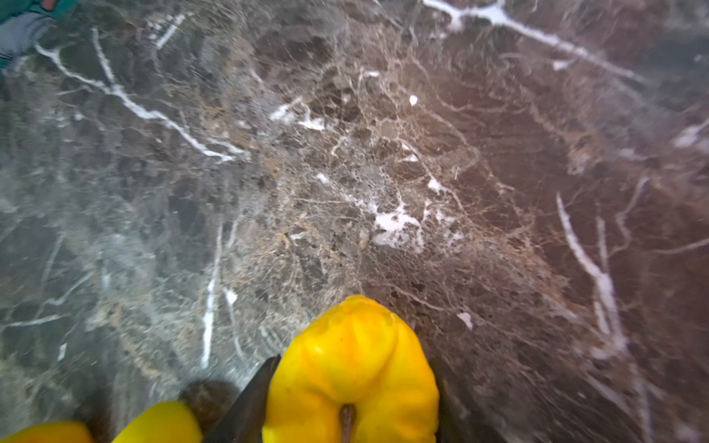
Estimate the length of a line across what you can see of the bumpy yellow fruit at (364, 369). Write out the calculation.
Physical size ≈ 4.8 cm
Edge pixels: (276, 369), (430, 369)
Apparent size = 430 - 276 = 154 px
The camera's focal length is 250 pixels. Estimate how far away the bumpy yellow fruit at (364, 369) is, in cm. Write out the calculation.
Distance from the camera = focal length · physical size / apparent size = 250 · 4.8 / 154 = 7.8 cm
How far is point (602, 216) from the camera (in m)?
0.137
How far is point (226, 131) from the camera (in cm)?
18.8
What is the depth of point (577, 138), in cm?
14.9
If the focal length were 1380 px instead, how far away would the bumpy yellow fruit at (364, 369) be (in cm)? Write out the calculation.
Distance from the camera = focal length · physical size / apparent size = 1380 · 4.8 / 154 = 43.0 cm
